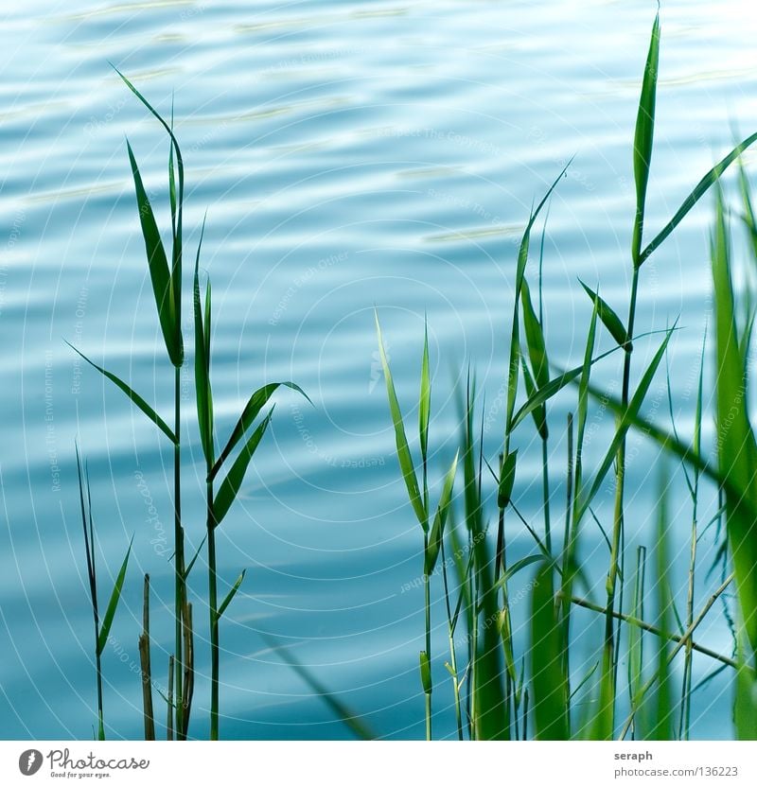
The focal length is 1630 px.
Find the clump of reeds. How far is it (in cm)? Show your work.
Location: (206, 428)
Endpoints: (116, 69), (187, 731)
Span in the image = sqrt((187 - 116)^2 + (731 - 69)^2) = 666 px
True span: about 73.0 cm
Depth = focal length * true span / span in the image = 1630 * 73.0 / 666 = 178.7 cm
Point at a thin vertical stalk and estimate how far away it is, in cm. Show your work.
Location: (212, 618)
Endpoints: (208, 466), (216, 739)
Span in the image = sqrt((216 - 208)^2 + (739 - 466)^2) = 273 px
True span: about 30.7 cm
Depth = focal length * true span / span in the image = 1630 * 30.7 / 273 = 183.3 cm
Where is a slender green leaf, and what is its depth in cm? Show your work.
Location: (517, 302)
Endpoints: (505, 440), (572, 158)
Span in the image = sqrt((572 - 505)^2 + (440 - 158)^2) = 290 px
True span: about 32.3 cm
Depth = focal length * true span / span in the image = 1630 * 32.3 / 290 = 181.5 cm
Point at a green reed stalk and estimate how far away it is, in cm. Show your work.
Location: (93, 587)
Endpoints: (76, 448), (104, 738)
Span in the image = sqrt((104 - 76)^2 + (738 - 448)^2) = 291 px
True span: about 33.7 cm
Depth = focal length * true span / span in the image = 1630 * 33.7 / 291 = 188.8 cm
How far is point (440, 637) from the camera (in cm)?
247.4
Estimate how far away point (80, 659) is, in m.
2.407
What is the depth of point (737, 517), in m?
1.814
